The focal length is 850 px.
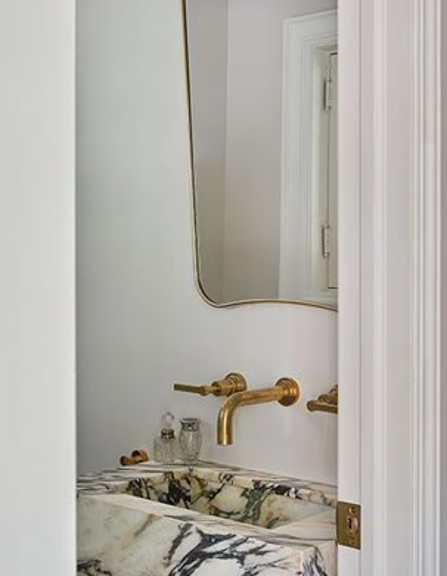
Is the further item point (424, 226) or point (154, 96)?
point (154, 96)

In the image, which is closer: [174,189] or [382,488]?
[382,488]

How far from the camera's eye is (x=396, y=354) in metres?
1.21

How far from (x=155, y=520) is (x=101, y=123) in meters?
1.10

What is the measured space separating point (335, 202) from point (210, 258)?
38 cm

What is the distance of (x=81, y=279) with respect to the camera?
2.21 metres

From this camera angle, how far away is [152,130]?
2.09 meters

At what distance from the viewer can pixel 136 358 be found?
2.10 m

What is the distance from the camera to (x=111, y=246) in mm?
2160

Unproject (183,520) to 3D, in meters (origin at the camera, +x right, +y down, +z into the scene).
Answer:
(-0.07, 0.39, 1.44)

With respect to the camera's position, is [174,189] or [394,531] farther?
[174,189]

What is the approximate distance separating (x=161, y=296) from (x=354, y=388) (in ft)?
2.88

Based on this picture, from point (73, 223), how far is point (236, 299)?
154 centimetres

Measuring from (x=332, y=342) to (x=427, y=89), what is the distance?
0.63 meters

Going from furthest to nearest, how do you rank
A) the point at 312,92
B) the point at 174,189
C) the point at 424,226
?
1. the point at 174,189
2. the point at 312,92
3. the point at 424,226

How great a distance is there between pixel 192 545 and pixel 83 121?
3.91ft

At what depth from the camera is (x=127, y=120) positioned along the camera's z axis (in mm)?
2134

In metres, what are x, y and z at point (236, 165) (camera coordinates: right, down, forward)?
(0.03, -0.27, 1.90)

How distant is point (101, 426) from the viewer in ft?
7.11

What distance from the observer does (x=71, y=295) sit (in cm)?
34

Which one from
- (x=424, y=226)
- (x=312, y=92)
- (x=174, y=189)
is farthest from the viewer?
(x=174, y=189)

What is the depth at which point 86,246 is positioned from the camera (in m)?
2.19

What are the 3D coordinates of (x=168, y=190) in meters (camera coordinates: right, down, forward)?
(-0.13, -0.24, 2.06)
